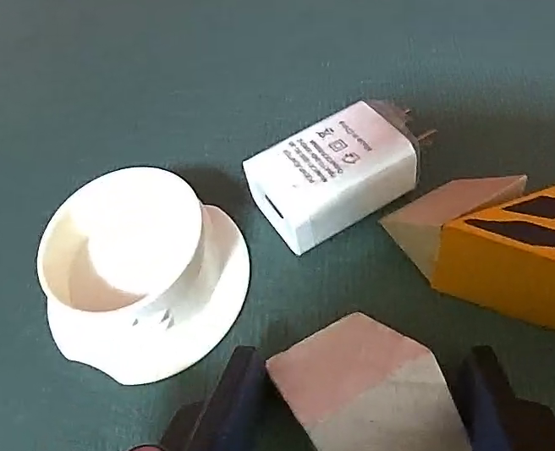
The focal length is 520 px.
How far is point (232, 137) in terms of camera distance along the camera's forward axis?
189 millimetres

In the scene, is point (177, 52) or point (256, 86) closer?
point (256, 86)

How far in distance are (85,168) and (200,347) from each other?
0.09 m

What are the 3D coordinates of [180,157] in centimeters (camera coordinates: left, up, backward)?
(3.6, 2.4, -18.7)

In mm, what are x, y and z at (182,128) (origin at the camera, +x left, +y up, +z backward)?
(37, 37, -198)

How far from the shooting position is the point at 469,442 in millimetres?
97

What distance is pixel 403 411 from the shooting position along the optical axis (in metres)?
0.10

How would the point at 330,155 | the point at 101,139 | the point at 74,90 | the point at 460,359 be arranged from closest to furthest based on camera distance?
the point at 460,359
the point at 330,155
the point at 101,139
the point at 74,90

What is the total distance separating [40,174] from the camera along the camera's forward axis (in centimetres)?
19.6

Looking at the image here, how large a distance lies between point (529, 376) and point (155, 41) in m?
0.22

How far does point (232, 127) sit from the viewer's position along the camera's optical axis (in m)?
0.19

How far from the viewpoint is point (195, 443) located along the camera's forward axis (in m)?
0.09

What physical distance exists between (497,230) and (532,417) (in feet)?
0.15

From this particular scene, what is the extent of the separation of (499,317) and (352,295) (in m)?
0.04

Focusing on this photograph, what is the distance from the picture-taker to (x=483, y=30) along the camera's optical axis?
214 mm

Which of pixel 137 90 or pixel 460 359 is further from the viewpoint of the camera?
pixel 137 90

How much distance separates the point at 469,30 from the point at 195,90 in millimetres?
126

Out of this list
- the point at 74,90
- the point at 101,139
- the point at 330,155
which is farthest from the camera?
the point at 74,90

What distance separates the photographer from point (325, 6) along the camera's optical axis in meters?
0.24

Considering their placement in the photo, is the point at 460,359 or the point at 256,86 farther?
the point at 256,86

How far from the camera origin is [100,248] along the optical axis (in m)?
0.14

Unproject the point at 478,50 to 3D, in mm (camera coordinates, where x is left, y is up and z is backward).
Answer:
(-85, 77, -205)

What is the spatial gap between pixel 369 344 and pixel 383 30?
6.41 inches
